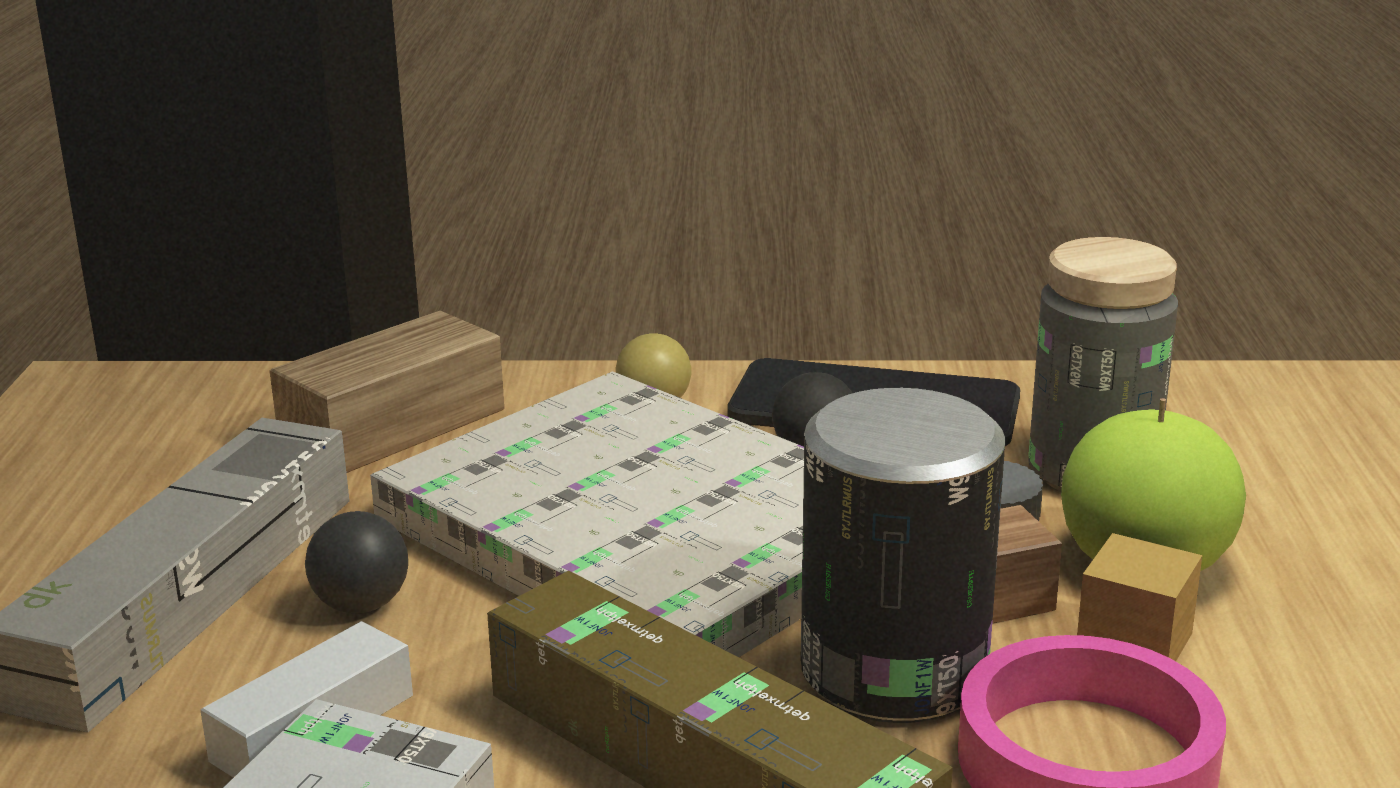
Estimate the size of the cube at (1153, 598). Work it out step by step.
Actual size ≈ 4.7 cm
Endpoints: (1082, 581), (1194, 609)
Apparent size = sqrt((1194 - 1082)^2 + (609 - 581)^2) = 115 px
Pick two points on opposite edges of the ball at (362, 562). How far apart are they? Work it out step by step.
Actual size ≈ 4.1 cm
Endpoints: (305, 562), (407, 562)
Apparent size = 407 - 305 = 102 px
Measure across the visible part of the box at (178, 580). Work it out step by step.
Actual size ≈ 5.7 cm
Endpoints: (124, 519), (214, 620)
Apparent size = sqrt((214 - 124)^2 + (620 - 519)^2) = 135 px
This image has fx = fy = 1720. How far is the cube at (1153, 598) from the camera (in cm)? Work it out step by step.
Distance = focal length * actual size / apparent size = 1720 * 4.7 / 115 = 70.3 cm
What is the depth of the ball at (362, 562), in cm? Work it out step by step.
Distance = focal length * actual size / apparent size = 1720 * 4.1 / 102 = 69.1 cm
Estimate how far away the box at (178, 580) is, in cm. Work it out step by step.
Distance = focal length * actual size / apparent size = 1720 * 5.7 / 135 = 72.6 cm
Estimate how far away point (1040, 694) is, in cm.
66.4
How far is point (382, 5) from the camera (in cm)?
213.6
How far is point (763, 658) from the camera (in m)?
0.69
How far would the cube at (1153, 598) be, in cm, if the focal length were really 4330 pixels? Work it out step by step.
Distance = focal length * actual size / apparent size = 4330 * 4.7 / 115 = 177.0 cm
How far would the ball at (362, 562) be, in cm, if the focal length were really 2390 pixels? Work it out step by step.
Distance = focal length * actual size / apparent size = 2390 * 4.1 / 102 = 96.1 cm
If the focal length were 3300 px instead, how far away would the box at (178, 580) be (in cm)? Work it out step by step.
Distance = focal length * actual size / apparent size = 3300 * 5.7 / 135 = 139.3 cm
